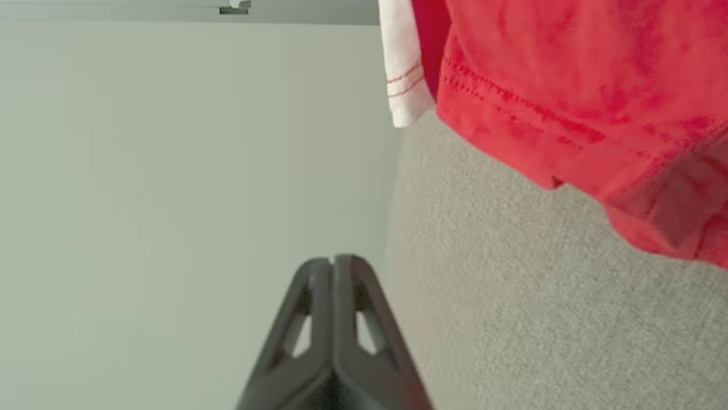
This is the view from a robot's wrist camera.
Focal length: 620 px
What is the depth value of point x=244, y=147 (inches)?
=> 34.3
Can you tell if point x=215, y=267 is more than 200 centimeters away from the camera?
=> Nope.
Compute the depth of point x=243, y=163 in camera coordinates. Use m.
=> 0.885
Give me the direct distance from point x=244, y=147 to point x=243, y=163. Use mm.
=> 26
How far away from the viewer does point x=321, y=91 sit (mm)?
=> 851
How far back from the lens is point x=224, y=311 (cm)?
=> 102.0
